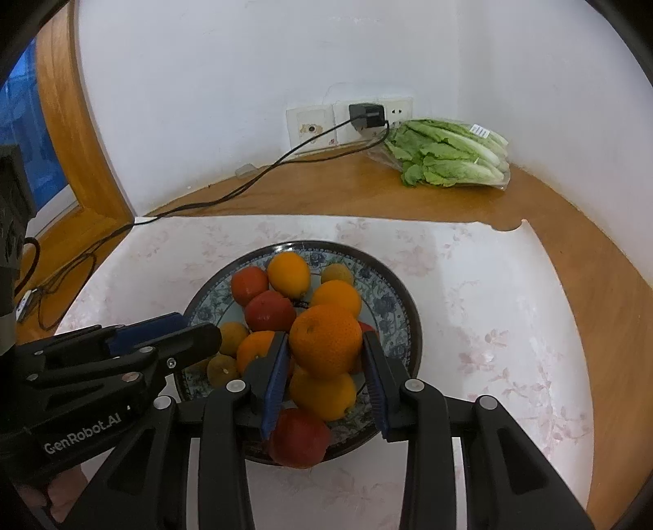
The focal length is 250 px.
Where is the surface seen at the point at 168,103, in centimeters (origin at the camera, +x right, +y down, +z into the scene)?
(-25.8, -27.8, 27.7)

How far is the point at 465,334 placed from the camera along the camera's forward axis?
0.524 ft

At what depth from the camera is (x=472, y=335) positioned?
15.7 cm

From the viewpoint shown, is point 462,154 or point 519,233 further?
point 462,154

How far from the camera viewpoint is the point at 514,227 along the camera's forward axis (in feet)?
0.81

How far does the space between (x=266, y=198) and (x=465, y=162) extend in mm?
289

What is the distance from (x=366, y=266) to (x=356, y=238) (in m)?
0.06

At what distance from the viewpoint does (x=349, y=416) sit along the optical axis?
12.8 centimetres

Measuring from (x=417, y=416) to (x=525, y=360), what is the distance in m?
0.14

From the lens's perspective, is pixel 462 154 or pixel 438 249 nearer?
pixel 438 249

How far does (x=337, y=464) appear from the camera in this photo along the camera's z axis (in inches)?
4.52

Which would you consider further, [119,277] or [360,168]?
[360,168]

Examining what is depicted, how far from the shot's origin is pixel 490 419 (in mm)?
55

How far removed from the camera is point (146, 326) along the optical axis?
121 mm

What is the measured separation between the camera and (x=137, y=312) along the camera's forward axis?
0.21 m

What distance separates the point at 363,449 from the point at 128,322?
247 millimetres

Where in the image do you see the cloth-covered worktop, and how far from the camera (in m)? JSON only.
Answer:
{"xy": [489, 306], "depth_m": 0.171}

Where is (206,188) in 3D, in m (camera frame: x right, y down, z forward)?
(-0.218, -0.154, 0.399)
